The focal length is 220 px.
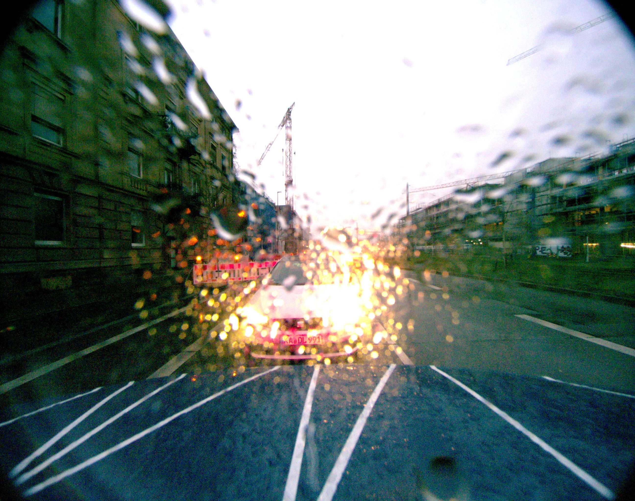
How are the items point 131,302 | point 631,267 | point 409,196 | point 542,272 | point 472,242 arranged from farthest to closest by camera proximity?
point 472,242 → point 409,196 → point 631,267 → point 542,272 → point 131,302

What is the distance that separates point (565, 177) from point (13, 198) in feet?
221

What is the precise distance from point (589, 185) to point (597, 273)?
136 feet

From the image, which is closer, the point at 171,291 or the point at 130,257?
the point at 171,291

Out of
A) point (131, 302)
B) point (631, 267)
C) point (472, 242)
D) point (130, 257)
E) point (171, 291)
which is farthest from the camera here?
point (472, 242)

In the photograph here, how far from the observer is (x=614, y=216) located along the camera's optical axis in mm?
34163

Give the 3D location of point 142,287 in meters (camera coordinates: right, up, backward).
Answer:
(-7.68, -1.50, -9.71)

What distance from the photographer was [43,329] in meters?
5.12

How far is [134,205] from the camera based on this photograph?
36.7 feet

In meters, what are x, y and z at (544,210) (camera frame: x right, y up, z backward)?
(46.83, 8.89, -46.17)

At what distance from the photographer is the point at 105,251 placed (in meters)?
9.72

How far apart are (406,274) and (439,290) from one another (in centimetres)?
477

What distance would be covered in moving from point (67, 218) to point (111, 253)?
2.06 metres

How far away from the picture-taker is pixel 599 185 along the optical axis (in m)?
37.1

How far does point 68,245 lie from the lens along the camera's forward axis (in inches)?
334

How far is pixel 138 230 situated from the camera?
1215 cm

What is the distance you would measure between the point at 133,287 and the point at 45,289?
8.09 feet

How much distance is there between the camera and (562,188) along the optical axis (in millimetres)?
42702

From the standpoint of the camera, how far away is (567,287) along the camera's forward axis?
817 centimetres

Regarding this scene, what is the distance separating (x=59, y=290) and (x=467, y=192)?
3417 inches

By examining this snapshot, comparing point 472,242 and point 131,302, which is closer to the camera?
point 131,302

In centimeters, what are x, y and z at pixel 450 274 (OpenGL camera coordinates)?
(710, -115, -1205)

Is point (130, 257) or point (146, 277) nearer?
point (130, 257)
